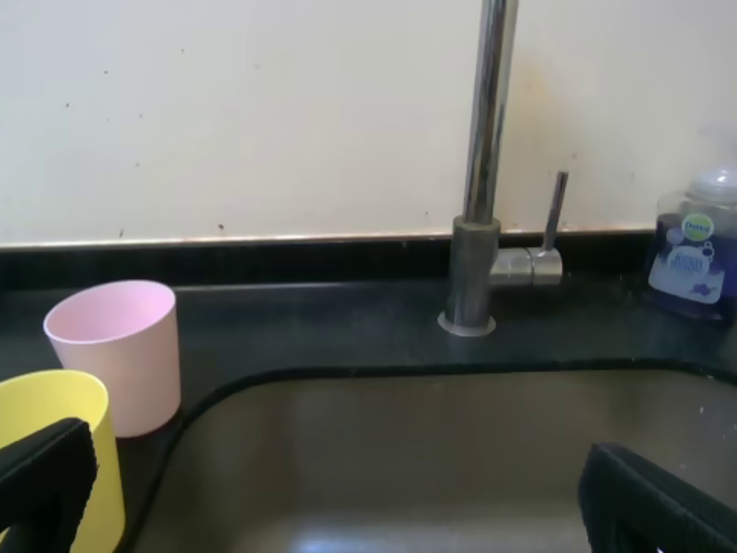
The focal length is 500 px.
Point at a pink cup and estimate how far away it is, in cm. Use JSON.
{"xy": [135, 306], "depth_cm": 33.1}
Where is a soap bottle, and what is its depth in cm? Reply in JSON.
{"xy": [713, 223], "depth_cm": 35.6}
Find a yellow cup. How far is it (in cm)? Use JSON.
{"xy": [26, 401], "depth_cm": 24.7}
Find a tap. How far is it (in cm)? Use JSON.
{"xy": [484, 266], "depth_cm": 35.5}
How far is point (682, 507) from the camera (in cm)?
7.0
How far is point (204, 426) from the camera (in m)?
0.317
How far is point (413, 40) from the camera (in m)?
0.373
